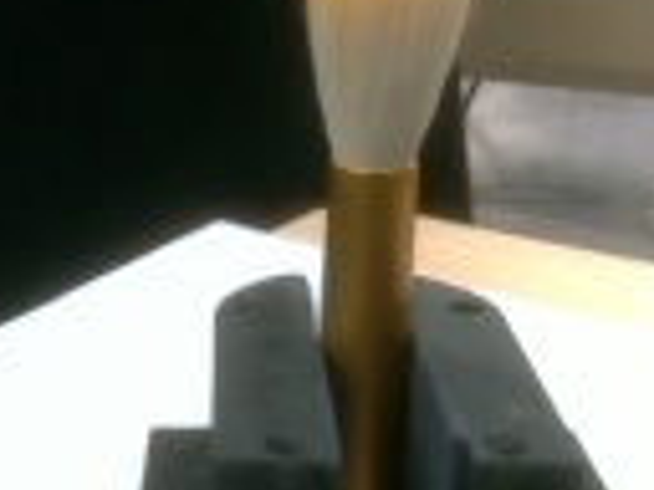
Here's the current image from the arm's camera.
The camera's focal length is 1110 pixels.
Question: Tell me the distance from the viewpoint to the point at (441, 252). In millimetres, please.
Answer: I'd say 625 millimeters.

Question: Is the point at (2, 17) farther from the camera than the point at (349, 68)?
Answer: yep

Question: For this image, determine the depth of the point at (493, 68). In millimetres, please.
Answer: Approximately 2011 millimeters.

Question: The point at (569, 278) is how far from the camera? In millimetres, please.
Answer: The camera is 576 millimeters from the point at (569, 278).

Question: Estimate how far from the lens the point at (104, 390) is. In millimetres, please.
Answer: Depth: 496 millimeters.

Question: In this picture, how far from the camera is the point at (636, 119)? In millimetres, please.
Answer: 2500 millimeters or so.

